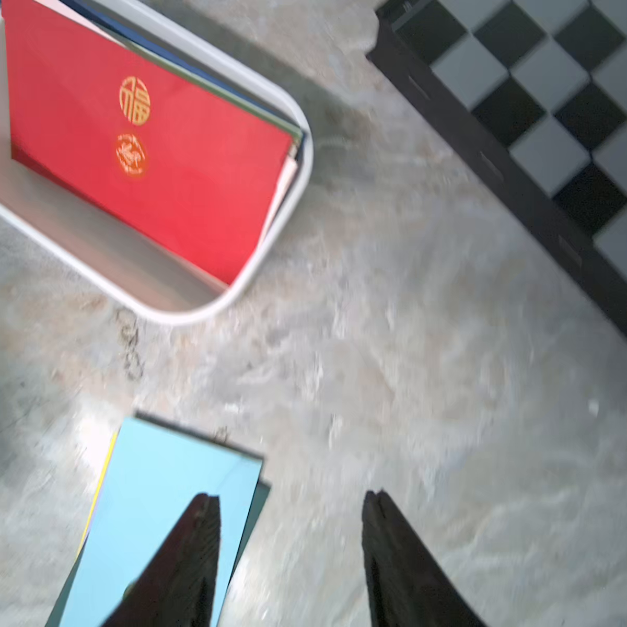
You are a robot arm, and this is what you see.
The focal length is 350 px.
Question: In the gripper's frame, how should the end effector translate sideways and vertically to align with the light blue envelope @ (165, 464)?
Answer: 9.4 cm left, then 13.3 cm down

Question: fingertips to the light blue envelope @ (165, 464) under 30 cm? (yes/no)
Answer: yes

